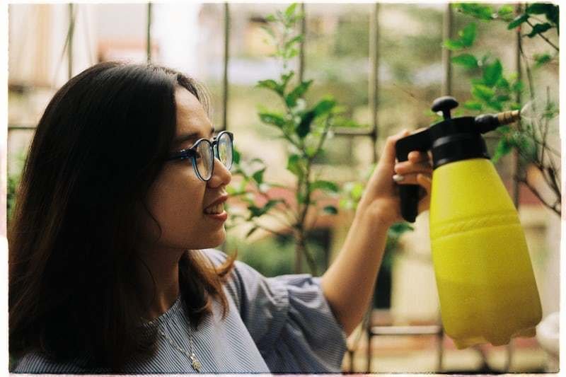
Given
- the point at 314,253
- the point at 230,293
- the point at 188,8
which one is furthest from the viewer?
the point at 314,253

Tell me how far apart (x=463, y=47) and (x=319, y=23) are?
12.0 ft

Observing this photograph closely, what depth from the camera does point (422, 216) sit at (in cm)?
103

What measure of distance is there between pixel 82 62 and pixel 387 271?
1.16m

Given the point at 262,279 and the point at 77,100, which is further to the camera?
the point at 262,279

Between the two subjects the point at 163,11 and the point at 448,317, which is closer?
the point at 448,317

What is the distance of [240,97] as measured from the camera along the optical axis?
3.93 metres

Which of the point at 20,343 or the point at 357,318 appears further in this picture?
the point at 357,318

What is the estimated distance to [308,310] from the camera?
3.28 feet

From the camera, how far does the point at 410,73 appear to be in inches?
136

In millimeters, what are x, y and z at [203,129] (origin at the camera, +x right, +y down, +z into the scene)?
(-112, -83, 798)

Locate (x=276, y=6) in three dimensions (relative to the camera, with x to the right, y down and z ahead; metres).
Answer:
(-0.01, -0.37, 1.17)

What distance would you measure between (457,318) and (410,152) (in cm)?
24

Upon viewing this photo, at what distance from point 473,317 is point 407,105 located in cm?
371

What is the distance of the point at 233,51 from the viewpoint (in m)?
3.58

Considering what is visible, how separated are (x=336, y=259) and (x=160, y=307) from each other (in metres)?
0.32

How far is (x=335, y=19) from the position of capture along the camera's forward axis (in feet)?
16.0

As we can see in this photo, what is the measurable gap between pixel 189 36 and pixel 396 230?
25.4 inches

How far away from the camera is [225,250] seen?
1.48 meters

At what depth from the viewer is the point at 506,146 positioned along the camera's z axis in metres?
1.05

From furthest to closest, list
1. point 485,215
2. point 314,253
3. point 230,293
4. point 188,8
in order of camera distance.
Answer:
point 314,253 > point 188,8 > point 230,293 > point 485,215

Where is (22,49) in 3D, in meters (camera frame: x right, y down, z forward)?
(-0.61, -0.32, 1.33)

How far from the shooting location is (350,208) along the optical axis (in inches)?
51.2
